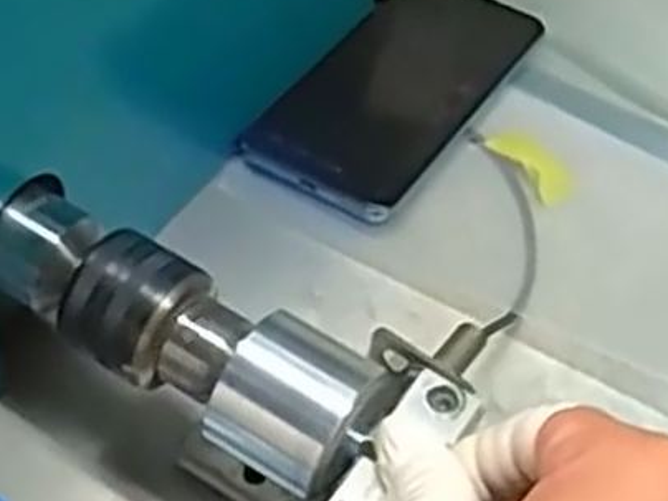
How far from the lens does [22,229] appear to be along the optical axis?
373 mm

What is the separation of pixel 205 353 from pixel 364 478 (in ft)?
0.20

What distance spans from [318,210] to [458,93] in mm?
89

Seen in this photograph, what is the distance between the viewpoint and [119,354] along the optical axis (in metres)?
0.36

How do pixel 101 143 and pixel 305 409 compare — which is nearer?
pixel 305 409

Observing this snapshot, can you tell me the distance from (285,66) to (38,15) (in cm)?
12.0

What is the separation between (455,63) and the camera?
0.55 m

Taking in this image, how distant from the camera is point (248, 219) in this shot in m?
0.49

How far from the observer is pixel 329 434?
1.107 feet

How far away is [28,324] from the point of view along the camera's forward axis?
0.44 meters

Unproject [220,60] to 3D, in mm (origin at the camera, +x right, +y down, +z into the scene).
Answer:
(-53, -89, 568)

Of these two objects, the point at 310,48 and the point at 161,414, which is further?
the point at 310,48

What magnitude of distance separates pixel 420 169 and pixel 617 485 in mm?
245

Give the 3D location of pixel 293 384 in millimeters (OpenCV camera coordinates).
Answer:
(-11, 38, 342)

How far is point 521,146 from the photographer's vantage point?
523 mm

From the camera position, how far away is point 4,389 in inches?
16.92

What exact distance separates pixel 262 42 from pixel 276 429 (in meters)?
0.27

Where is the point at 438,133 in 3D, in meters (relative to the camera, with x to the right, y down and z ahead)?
(0.044, -0.049, 0.515)

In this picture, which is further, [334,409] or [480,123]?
[480,123]

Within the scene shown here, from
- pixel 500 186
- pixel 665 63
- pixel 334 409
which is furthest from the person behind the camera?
pixel 665 63

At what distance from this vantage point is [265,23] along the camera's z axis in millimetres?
565

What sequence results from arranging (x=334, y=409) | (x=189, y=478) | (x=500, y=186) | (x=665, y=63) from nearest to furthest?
1. (x=334, y=409)
2. (x=189, y=478)
3. (x=500, y=186)
4. (x=665, y=63)

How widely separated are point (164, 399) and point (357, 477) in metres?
0.11
